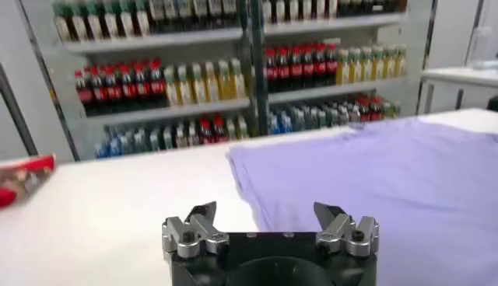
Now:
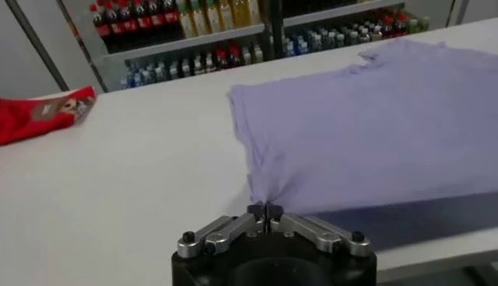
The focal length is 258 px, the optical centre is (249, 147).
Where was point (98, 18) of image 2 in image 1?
[81, 83]
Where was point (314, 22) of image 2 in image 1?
[296, 100]
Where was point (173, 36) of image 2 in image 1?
[158, 104]
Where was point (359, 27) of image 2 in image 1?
[339, 106]
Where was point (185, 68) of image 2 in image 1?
[167, 136]
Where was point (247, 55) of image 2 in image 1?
[231, 127]
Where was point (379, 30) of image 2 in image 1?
[357, 110]
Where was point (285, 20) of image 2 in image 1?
[269, 95]
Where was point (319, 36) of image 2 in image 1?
[302, 113]
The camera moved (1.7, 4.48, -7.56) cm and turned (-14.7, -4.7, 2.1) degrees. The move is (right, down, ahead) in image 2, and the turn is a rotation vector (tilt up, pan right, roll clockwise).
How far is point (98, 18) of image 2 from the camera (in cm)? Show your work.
Match in image 1: (81, 83)
Lens distortion: small
Without the rotation = (81, 83) rotated by (14.7, 4.7, -2.1) degrees = (92, 18)
Disparity in x = 92 - 98 = -6 px, too small to triangulate
Estimated depth ≈ 129.4 cm
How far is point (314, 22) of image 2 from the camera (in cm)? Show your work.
Match in image 1: (296, 100)
Lens distortion: small
Without the rotation = (296, 100) rotated by (14.7, 4.7, -2.1) degrees = (320, 22)
Disparity in x = 320 - 314 = 6 px, too small to triangulate
Estimated depth ≈ 162.4 cm
